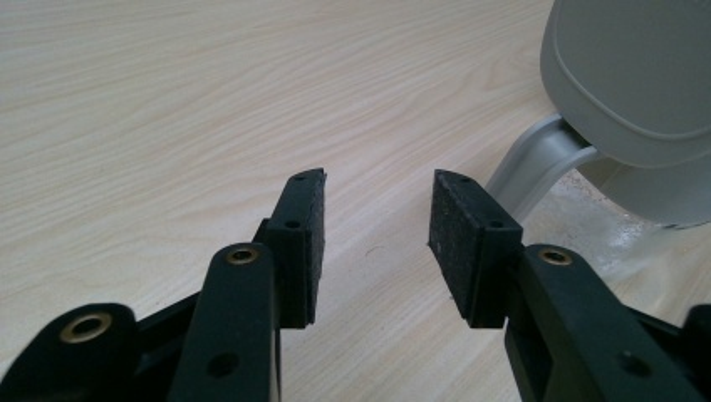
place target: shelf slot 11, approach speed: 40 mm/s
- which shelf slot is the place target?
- The place target is shelf slot 11.
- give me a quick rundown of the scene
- A two-jaw gripper is open over a table with a light wood-grain surface. On the right there's a container with a grey top and handle and a clear lower part, partly cut off by the frame. Nothing is held between the jaws.
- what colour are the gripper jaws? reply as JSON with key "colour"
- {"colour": "black"}
- Answer this for the image: the point at 118,183 closer to the camera than the lid at 636,76? Return a boolean.
- False
- Which is nearer in depth, the point at 156,82 or the point at 223,180? Reply in plain English.
- The point at 223,180 is in front.
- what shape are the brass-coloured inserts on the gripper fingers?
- They're round, like small rings.
